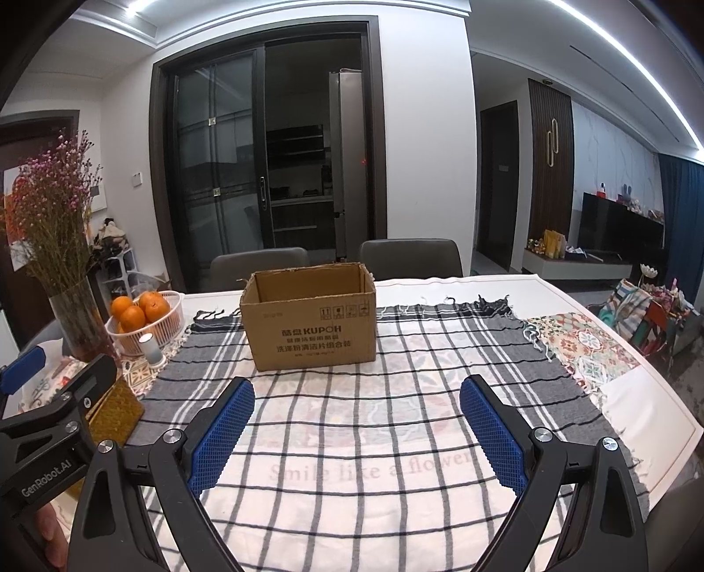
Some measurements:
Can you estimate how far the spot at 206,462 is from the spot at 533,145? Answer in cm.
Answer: about 315.7 centimetres
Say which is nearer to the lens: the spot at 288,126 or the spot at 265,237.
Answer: the spot at 265,237
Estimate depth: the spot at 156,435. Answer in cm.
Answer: about 32.7 centimetres
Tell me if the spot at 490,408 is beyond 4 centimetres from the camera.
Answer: yes
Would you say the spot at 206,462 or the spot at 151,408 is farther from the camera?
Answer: the spot at 151,408
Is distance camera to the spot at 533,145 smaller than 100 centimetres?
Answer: no
